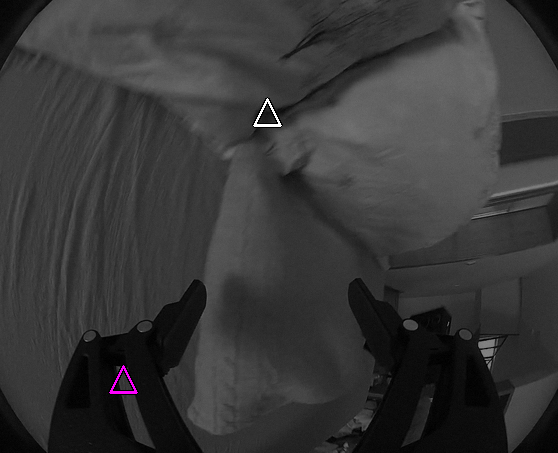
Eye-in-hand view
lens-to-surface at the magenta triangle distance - 9.9cm.
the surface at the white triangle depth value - 20.3cm.
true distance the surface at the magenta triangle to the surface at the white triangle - 28.0cm.
